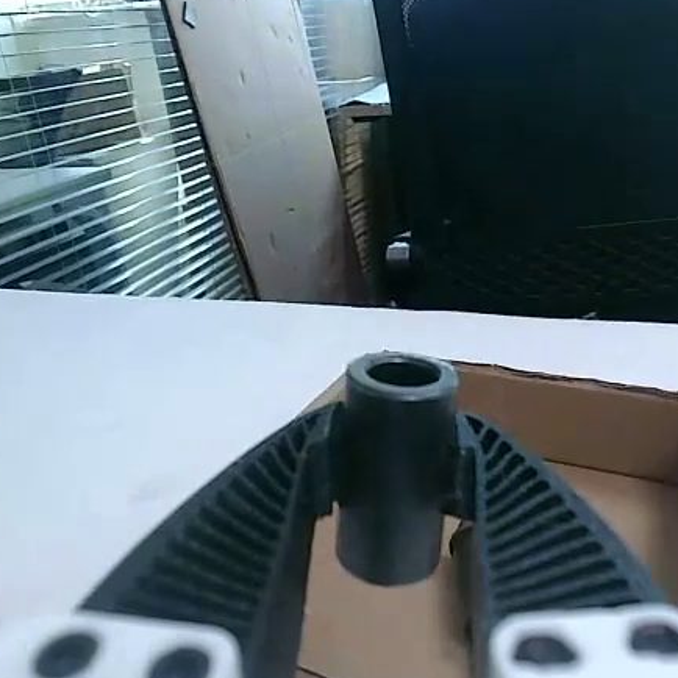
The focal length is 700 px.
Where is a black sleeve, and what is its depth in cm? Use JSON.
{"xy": [399, 489], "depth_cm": 11.9}
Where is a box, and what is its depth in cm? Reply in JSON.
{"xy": [613, 422], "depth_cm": 28.1}
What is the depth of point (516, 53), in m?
0.665
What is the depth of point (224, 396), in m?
0.386
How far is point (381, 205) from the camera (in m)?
1.695
